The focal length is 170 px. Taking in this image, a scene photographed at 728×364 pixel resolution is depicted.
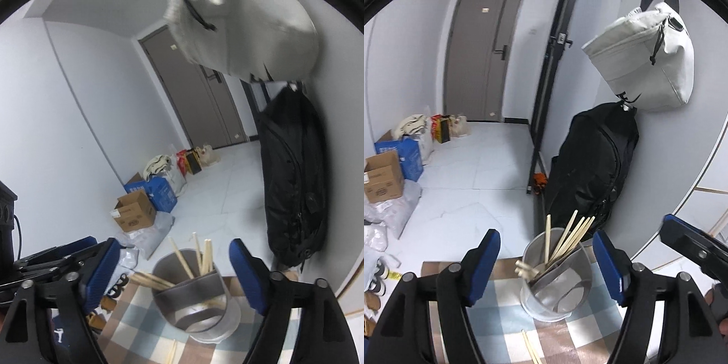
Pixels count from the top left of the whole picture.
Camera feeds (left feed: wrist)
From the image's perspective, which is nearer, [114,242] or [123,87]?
[114,242]

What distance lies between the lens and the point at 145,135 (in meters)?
1.832

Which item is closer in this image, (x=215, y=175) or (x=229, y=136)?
(x=215, y=175)

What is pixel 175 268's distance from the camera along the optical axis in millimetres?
251

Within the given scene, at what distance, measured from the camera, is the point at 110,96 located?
4.749ft

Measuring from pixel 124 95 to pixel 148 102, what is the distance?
41.1 centimetres

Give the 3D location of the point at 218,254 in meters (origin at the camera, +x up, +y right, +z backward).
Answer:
(-0.410, 0.216, -0.913)

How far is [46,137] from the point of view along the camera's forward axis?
87.7 centimetres

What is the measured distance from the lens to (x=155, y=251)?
113.0cm

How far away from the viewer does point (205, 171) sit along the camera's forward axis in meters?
1.946

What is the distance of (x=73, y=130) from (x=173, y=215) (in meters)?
1.070

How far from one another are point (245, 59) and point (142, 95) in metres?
2.013

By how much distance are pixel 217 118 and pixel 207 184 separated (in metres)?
1.114

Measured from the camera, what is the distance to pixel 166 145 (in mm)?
2179

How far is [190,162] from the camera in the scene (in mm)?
1954

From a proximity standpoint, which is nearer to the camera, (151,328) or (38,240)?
(151,328)

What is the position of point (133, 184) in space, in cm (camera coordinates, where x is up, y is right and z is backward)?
(-2.2, -39.5, -138.6)
